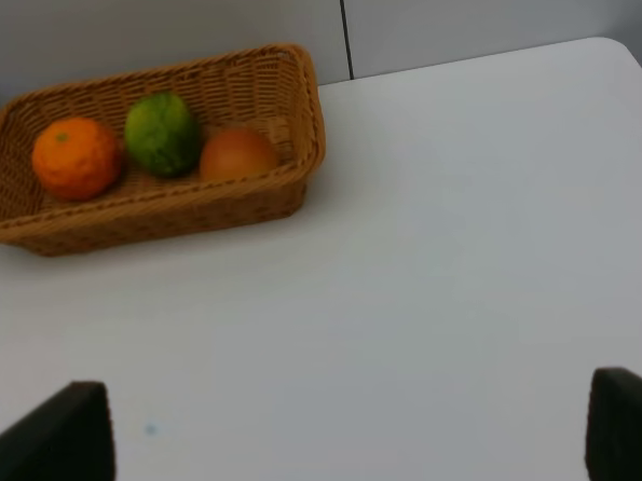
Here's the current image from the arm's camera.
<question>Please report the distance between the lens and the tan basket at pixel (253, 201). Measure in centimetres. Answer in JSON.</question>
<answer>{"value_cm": 51.7}</answer>
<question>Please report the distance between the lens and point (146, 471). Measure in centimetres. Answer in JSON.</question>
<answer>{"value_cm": 41.4}</answer>
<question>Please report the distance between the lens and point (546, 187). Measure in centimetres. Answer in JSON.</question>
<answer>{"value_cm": 52.9}</answer>
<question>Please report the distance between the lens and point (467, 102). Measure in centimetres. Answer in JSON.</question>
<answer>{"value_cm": 62.5}</answer>
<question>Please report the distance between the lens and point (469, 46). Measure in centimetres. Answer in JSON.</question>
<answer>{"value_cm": 66.7}</answer>
